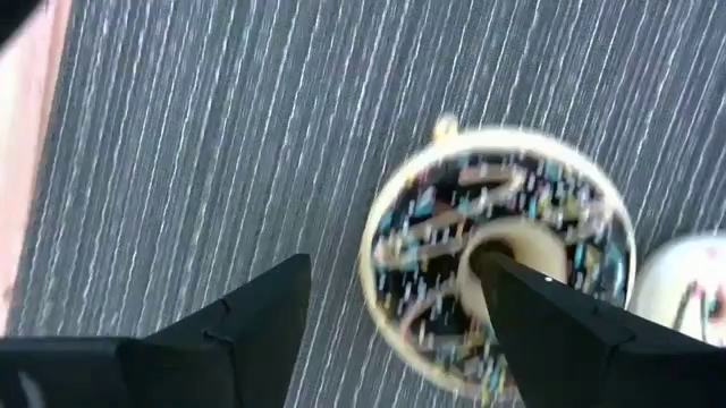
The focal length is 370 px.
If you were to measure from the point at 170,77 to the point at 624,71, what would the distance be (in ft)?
0.518

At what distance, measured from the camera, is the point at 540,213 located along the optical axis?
0.101 m

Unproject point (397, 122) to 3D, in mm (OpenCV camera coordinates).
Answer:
(11, -30, 128)

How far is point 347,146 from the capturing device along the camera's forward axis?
0.424 feet

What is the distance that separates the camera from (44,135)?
13.0 centimetres

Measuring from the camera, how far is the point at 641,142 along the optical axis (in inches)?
5.04

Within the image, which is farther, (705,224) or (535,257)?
(705,224)

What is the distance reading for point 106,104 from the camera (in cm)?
12.9

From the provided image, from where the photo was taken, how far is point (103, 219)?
0.133m

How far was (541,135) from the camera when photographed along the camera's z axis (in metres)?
0.128

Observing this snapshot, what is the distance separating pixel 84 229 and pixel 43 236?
0.61 inches

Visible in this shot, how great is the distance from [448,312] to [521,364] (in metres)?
0.024

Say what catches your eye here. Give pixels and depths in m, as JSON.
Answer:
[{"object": "brown-iced donut", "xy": [538, 244], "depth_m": 0.103}]

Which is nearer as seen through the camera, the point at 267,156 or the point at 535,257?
the point at 535,257

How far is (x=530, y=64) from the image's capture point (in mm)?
126

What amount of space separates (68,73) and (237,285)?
9.5 cm

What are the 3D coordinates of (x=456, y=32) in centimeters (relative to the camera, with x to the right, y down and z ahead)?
(3.1, -6.0, 12.5)
